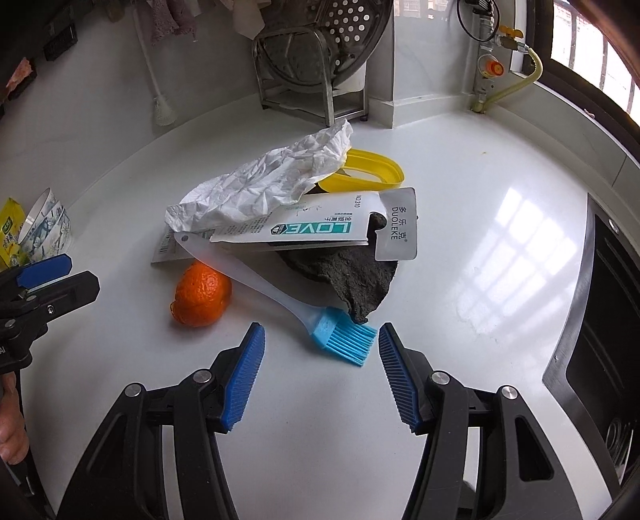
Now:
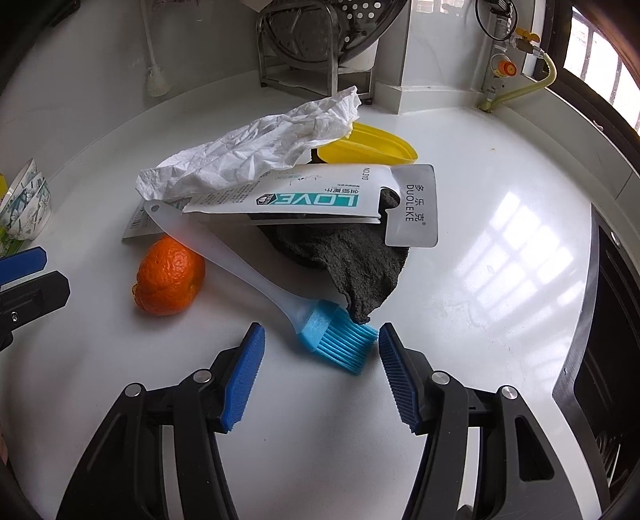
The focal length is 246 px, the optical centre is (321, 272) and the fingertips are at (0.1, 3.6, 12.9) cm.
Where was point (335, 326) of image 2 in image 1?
[340, 327]
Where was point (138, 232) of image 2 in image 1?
[167, 257]
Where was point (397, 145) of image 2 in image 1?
[388, 165]
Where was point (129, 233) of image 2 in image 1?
[158, 258]
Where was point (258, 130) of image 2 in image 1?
[265, 164]
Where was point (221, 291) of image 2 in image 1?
[247, 304]
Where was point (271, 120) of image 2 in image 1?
[276, 154]
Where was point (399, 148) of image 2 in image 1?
[390, 168]
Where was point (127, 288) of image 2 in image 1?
[164, 305]
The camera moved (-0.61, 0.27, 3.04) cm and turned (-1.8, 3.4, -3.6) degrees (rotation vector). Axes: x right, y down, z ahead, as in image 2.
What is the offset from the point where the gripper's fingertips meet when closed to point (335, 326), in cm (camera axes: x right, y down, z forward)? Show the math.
Same point in image 1: (340, 327)
Lens distortion: small
Corrected for the turn = (340, 327) rotated by (1.8, -3.4, 3.6) degrees = (322, 319)
Shift in x = 322 − 335 = -13 px
Pixels from centre = 322 − 321 = 1 px
Depth = (focal length × move right − pixels from centre × move ahead) ÷ shift = (246 × (-0.61) − 1 × 3.04) ÷ (-13) = (-150.06 − 3.04) ÷ (-13) = -153.1 ÷ (-13) = 11.8 cm
Right of the camera = (x − centre x) × depth ÷ focal length = (335 − 321) × 11.8 ÷ 246 = 0.7 cm
Down from the camera = (y − centre y) × depth ÷ focal length = (326 − 272) × 11.8 ÷ 246 = 2.6 cm
From the fingertips = (right, down, depth) − fingertips = (0.7, 2.6, 11.8) − (0.1, 3.6, 12.9) = (0.6, -1.0, -1.1) cm
Is that point where the fingertips would close? maybe
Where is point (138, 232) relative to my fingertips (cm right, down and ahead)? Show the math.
Same point in image 1: (167, 257)
Lens distortion: too large to triangulate
Depth by eye ≈ 15.1 cm
Right of the camera ≈ -14.2 cm
Down from the camera ≈ -3.1 cm
From the fingertips = (right, down, depth) − fingertips = (-14.2, -3.1, 15.1) − (0.1, 3.6, 12.9) = (-14.3, -6.7, 2.2) cm
Is that point where the fingertips would close? no
